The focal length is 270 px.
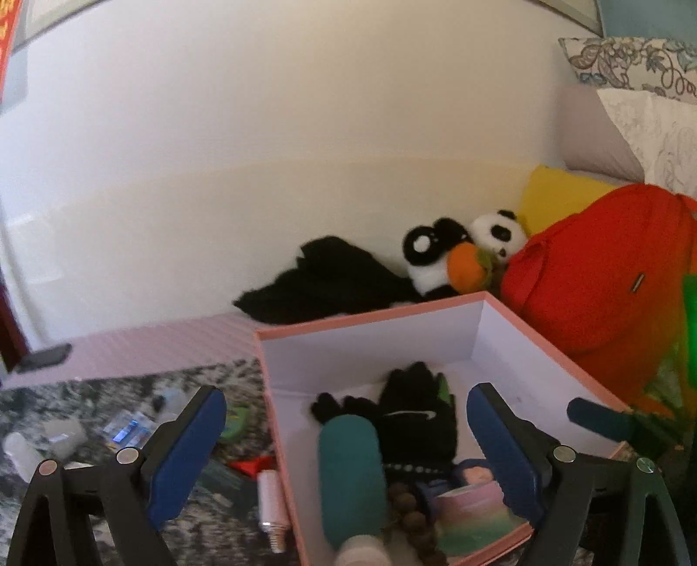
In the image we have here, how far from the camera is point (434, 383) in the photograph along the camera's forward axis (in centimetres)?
41.5

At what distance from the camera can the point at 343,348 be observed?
0.378m

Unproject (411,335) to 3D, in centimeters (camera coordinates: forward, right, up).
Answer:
(40.9, 10.4, -6.5)

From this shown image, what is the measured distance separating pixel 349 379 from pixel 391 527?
23.1 cm

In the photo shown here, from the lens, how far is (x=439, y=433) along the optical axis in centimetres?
31.3

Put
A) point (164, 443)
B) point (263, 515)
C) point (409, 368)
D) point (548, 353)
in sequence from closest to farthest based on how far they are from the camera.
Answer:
point (164, 443), point (263, 515), point (548, 353), point (409, 368)

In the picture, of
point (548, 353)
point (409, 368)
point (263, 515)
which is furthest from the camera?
point (409, 368)

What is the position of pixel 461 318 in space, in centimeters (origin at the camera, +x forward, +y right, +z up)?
(43.2, 19.6, -4.5)

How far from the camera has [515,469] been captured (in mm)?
64

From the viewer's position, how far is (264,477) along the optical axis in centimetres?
24.8

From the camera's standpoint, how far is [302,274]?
1.831ft

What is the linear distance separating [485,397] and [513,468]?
0.033 m

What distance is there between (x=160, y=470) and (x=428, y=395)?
0.385 meters

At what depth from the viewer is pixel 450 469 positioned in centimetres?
26.6

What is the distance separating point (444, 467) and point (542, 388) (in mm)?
192

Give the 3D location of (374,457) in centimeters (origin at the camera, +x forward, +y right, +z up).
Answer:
(28.1, 3.8, -18.8)

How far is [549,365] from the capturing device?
1.013ft

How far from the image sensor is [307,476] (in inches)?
11.58

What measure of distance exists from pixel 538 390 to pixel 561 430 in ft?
0.249

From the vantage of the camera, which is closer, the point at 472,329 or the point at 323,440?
the point at 323,440

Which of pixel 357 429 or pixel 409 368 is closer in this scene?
pixel 357 429

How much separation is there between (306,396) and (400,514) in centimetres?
22.3

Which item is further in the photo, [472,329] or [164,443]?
[472,329]
